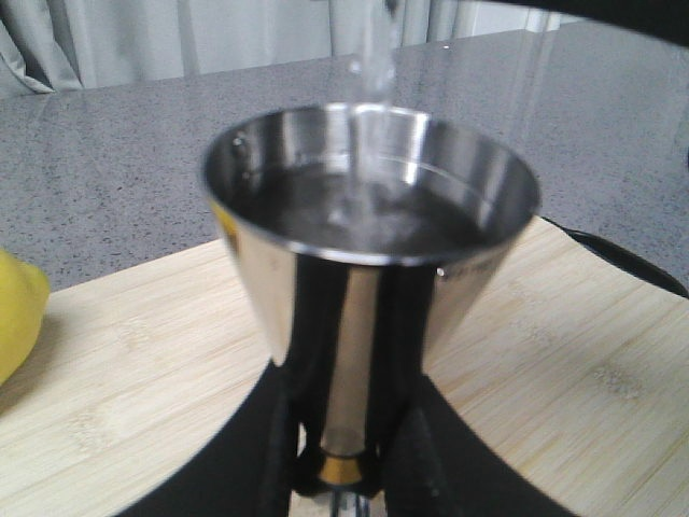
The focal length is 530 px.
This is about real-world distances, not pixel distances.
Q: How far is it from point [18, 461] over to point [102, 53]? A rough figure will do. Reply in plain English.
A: About 17 in apart.
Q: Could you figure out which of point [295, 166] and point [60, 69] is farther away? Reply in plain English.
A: Point [60, 69] is further.
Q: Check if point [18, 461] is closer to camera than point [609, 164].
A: yes
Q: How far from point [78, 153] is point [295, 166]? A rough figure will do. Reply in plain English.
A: About 15 in.
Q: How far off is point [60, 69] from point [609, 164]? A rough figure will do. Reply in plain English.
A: Approximately 20 in.
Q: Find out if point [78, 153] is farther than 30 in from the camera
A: no
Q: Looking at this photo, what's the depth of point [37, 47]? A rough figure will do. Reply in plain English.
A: Somewhere near 19 in.
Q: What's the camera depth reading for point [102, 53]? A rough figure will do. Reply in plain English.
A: Somewhere near 20 in.
